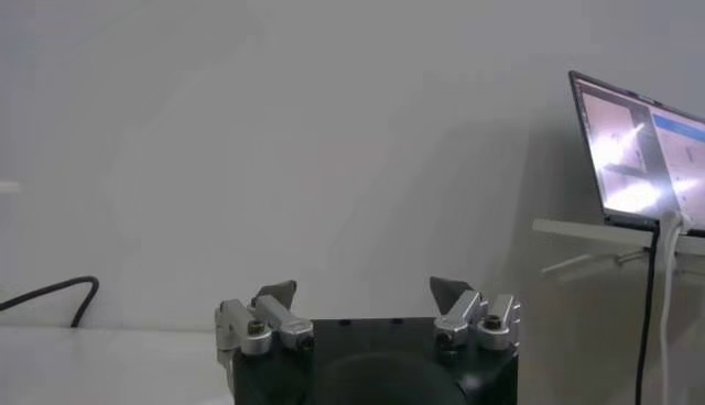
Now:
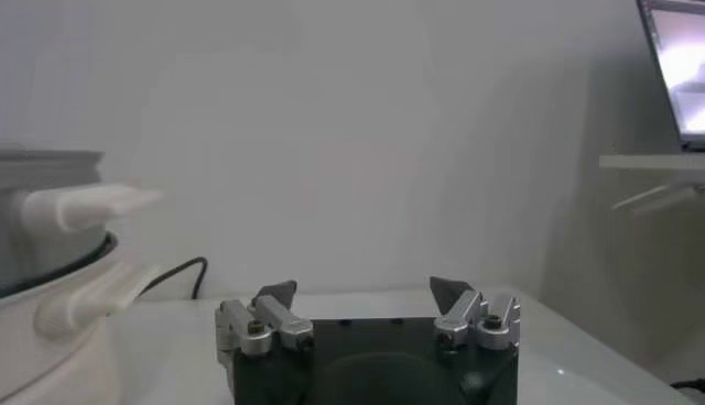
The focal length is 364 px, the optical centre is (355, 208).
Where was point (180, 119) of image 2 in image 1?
[96, 116]
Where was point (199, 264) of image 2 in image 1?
[88, 285]
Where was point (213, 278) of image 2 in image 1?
[101, 305]
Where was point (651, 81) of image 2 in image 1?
[580, 158]
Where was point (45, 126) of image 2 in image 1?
out of view
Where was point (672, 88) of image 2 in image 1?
[598, 166]
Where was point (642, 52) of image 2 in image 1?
[573, 128]
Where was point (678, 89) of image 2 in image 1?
[603, 167]
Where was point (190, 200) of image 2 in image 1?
[91, 209]
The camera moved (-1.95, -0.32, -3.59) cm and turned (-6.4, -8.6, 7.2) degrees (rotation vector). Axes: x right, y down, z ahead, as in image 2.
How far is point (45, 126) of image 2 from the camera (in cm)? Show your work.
In image 1: out of view, so can't triangulate
Depth by eye ≈ 49.5 cm
